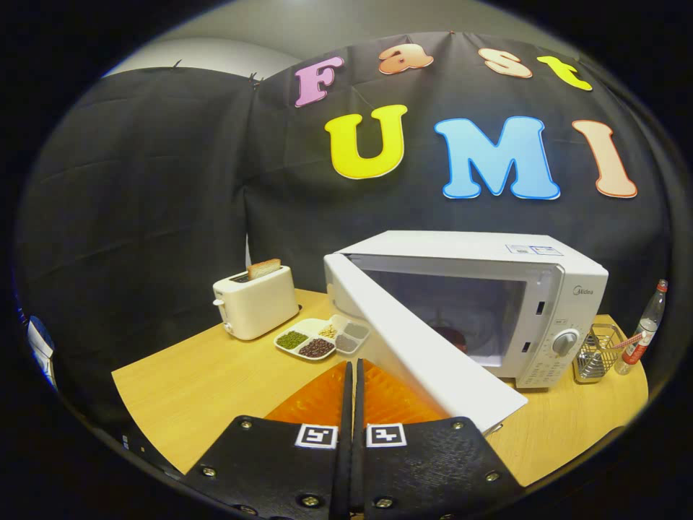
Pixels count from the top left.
Question: Depth reading at the point at (251, 320)?
Answer: about 53.9 centimeters

Question: Which of these two is further from the camera: the point at (351, 379), the point at (279, 98)?
Answer: the point at (279, 98)

Question: The point at (316, 116) is how far from the camera?
Answer: about 79.9 centimeters

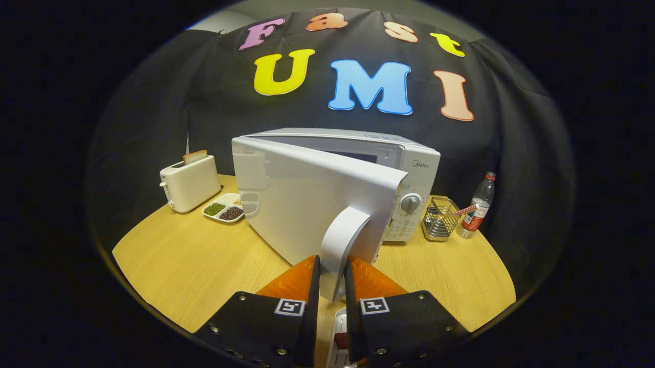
Question: Depth reading at the grey dial at pixel (411, 203)?
Answer: about 28.8 centimeters

Question: Which of these two is further from the camera: the microwave at pixel (409, 158), the divided dish at pixel (223, 208)?
Answer: the divided dish

Question: The toaster at pixel (190, 183) is how far from the camera?
Answer: about 40.8 centimeters

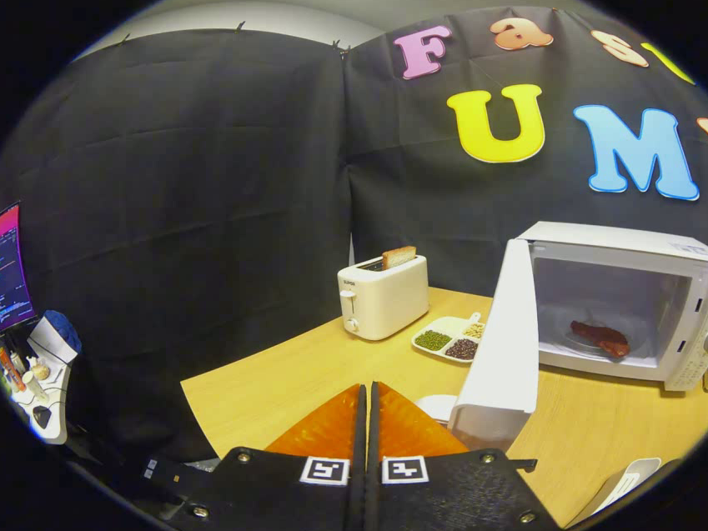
Question: Depth reading at the toaster at pixel (383, 297)?
Answer: about 54.9 centimeters

Question: Which of these two is further from the camera: the wooden table at pixel (266, 384), the point at (327, 269)?
Answer: the point at (327, 269)

Question: The point at (374, 256) is how far from the camera?
Answer: about 107.6 centimeters

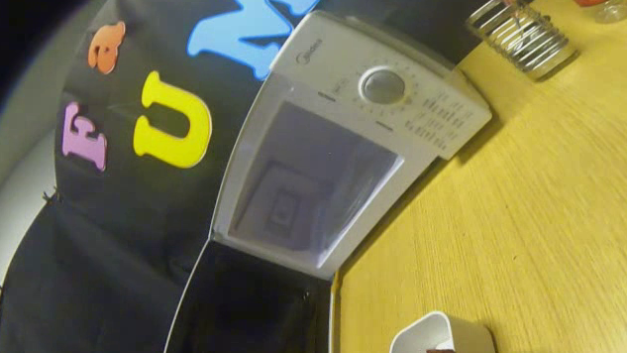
Question: Depth reading at the white dish at pixel (476, 352)?
Answer: about 15.2 centimeters

Question: Which of these two is further from the camera: the point at (464, 125), the microwave at pixel (358, 129)?
Answer: the microwave at pixel (358, 129)

Question: The point at (397, 203) is how far from the camera?
Answer: about 47.7 centimeters

